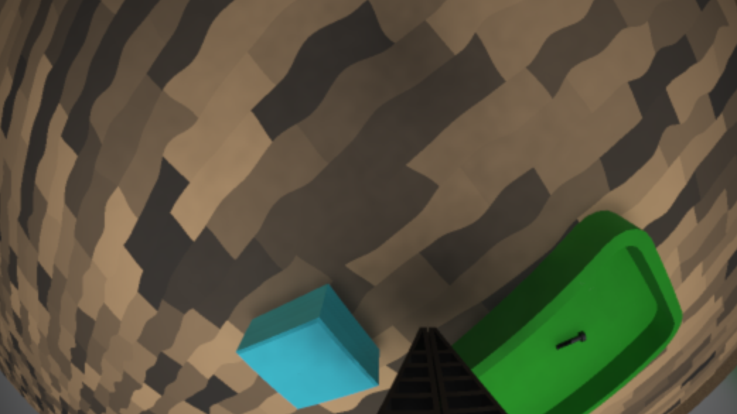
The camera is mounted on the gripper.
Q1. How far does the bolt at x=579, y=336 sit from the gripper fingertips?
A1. Approximately 3.3 in

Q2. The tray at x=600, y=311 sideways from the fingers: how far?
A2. 3.6 in to the right

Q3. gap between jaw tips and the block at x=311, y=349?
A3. Approximately 1.6 in

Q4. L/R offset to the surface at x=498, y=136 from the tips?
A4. 0.9 in to the right

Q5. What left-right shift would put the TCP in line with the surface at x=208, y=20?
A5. 3.0 in to the left

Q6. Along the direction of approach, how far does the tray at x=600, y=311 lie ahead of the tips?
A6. Approximately 0.7 in

